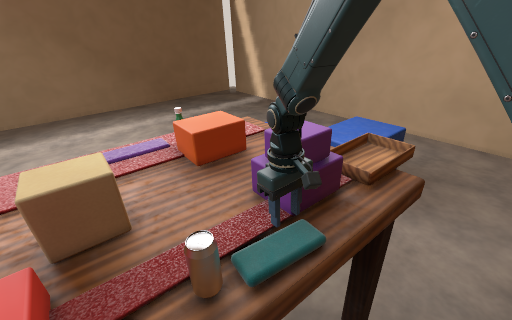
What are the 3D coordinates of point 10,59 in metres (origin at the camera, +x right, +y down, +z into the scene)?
(-3.754, -1.537, 3.811)

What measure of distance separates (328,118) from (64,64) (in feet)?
14.744

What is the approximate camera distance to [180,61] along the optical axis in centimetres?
536.3

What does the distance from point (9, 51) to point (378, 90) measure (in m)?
5.456

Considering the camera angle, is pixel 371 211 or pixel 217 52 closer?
pixel 371 211

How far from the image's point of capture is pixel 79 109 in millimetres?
4553

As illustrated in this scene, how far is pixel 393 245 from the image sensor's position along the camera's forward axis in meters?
1.585

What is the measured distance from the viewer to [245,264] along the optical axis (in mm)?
519

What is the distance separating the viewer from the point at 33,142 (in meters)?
3.490

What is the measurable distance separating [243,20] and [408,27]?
3291 millimetres

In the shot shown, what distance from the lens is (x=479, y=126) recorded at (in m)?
2.652

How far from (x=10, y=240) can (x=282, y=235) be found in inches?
27.80

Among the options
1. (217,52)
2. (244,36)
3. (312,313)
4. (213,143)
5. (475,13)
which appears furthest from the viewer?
(217,52)

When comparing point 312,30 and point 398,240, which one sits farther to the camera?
point 398,240

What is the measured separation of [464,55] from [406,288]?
2.549m

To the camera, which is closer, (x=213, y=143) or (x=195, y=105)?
(x=213, y=143)

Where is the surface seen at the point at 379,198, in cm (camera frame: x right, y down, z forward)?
(37.0, 11.5, 74.8)

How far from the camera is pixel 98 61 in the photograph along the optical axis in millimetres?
4487

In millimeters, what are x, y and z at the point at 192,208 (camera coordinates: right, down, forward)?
(-189, 144, 740)

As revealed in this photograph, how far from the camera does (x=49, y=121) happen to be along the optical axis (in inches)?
171.15

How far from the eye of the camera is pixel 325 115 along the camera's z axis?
4065 millimetres

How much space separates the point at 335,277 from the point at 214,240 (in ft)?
3.913

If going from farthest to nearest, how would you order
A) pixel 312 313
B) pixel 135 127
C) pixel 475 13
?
pixel 135 127 > pixel 312 313 > pixel 475 13
